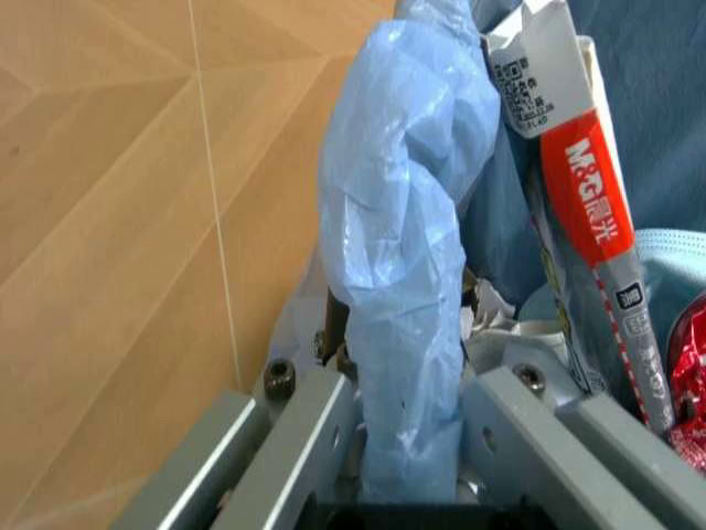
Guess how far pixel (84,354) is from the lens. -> ~369 mm.
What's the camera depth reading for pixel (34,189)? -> ~428 mm.
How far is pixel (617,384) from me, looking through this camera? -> ~139 mm.
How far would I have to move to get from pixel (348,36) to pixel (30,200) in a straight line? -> ~487 mm.
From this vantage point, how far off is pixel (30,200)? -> ~421 mm.
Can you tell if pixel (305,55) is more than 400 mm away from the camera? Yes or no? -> Yes.
